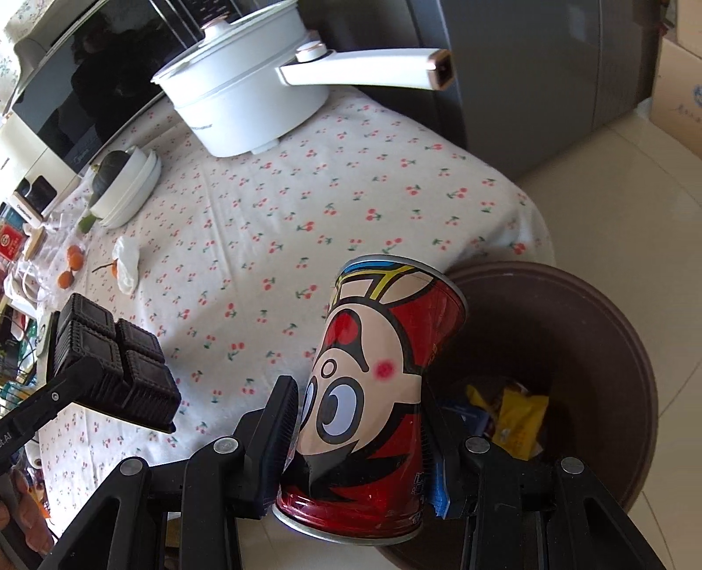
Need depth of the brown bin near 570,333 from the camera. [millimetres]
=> ~241 millimetres.
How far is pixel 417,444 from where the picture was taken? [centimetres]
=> ~8.6 centimetres.
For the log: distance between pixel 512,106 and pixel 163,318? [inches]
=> ~22.9 inches.
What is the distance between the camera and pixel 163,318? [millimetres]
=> ~303 millimetres.
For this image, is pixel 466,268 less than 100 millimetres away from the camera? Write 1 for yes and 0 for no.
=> 0
